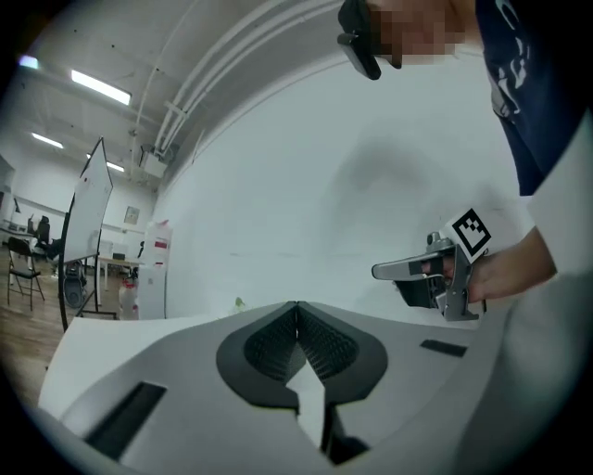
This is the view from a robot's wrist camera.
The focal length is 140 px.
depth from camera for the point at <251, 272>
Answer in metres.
Estimated at 0.495 metres.
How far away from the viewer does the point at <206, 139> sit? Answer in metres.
Roughly 1.315 metres from the viewpoint.
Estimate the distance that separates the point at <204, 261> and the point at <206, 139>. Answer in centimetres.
Best guess: 153.9 centimetres.
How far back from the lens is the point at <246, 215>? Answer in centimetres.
That's 57.6 centimetres.
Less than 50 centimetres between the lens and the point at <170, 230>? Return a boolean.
false
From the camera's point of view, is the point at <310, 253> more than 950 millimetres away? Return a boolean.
false
